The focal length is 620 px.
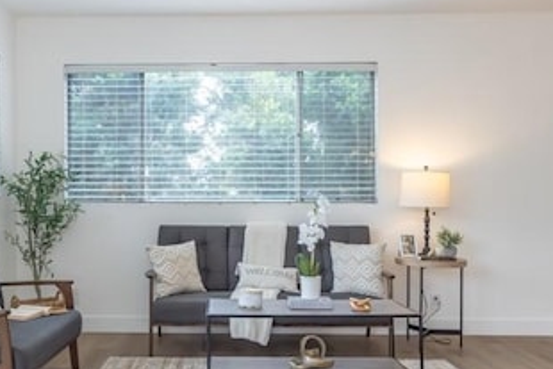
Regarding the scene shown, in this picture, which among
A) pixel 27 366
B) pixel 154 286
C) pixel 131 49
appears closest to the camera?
pixel 27 366

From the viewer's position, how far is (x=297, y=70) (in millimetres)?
5299

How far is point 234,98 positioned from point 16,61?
1.88 m

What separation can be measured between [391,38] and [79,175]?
2.86m

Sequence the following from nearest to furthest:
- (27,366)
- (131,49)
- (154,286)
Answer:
(27,366)
(154,286)
(131,49)

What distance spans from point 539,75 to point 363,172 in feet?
5.35

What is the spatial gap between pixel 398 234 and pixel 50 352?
10.1ft

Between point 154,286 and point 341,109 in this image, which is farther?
point 341,109

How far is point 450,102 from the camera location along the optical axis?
211 inches

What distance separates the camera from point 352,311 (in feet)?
11.6

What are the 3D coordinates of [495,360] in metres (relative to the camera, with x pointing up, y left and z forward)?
(-1.21, -1.47, 4.44)

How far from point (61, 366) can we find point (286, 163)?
2.41 m

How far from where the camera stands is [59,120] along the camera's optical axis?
201 inches

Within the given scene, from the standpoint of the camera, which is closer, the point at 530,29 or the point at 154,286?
the point at 154,286

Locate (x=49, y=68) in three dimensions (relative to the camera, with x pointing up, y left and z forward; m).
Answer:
(0.99, 1.93, 5.11)

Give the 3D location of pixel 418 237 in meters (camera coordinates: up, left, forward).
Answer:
(-0.44, -1.15, 5.32)

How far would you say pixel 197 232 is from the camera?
4.90m

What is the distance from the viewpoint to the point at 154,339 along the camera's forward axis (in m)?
4.87

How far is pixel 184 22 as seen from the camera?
5191 millimetres

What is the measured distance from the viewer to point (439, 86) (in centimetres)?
536

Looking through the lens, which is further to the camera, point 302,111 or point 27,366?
point 302,111

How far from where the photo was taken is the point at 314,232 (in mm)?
3770

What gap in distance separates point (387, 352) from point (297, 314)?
1424 millimetres
